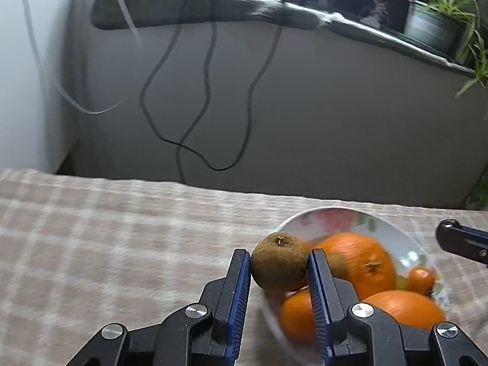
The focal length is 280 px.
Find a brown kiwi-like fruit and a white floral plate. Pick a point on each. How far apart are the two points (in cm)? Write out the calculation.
Brown kiwi-like fruit: at (278, 264), depth ≈ 11.4 cm
White floral plate: at (313, 224), depth ≈ 26.3 cm
Difference in the image plane ≈ 3.3 cm
Depth difference = 26.3 - 11.4 = 14.9 cm
Distance = √(difference in the image plane² + depth difference²) = √(3.3² + 14.9²) = 15.3 cm
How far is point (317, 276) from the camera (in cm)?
10.1
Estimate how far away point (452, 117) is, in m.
0.624
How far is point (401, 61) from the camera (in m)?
0.514
